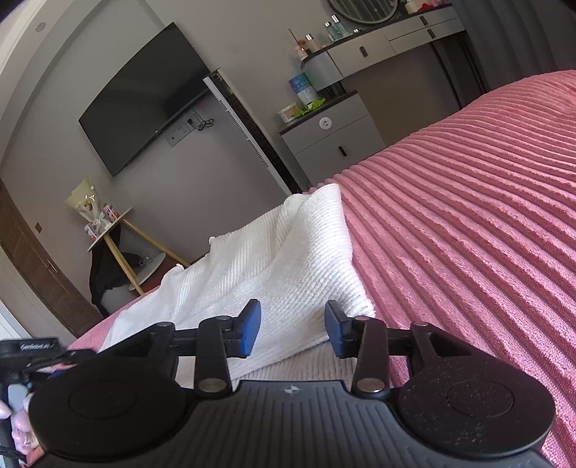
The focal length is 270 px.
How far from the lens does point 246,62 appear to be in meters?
1.23

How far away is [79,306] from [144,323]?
8.720 feet

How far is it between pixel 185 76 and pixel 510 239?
5.345 ft

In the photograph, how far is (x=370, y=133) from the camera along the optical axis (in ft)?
3.59

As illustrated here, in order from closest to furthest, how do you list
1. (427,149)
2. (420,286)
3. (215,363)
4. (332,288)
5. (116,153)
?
(215,363), (420,286), (332,288), (427,149), (116,153)

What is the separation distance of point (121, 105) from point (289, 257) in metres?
1.73

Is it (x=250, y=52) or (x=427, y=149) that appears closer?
(x=427, y=149)

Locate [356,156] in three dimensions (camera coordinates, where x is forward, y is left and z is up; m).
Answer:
(1.149, -0.293, 0.386)

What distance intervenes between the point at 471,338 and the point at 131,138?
1.82 m

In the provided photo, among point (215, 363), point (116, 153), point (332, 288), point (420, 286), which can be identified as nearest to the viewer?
point (215, 363)

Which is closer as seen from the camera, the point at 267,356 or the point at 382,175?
the point at 267,356

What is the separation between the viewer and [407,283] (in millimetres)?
163

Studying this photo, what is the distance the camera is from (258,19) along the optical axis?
3.598 feet

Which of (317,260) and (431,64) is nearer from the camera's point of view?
(317,260)

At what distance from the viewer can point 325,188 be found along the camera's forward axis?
0.24m

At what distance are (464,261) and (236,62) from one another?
153.4cm

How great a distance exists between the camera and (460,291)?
132mm

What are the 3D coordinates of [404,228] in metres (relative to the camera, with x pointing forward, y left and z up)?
(0.203, -0.090, 0.010)

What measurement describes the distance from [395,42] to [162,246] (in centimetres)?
183.2

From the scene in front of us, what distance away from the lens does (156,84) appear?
123.5cm

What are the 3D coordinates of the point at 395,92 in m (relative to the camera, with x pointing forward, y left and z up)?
(1.320, -0.609, 0.877)

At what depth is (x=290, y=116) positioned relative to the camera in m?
1.31

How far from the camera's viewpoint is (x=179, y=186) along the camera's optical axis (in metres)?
1.63
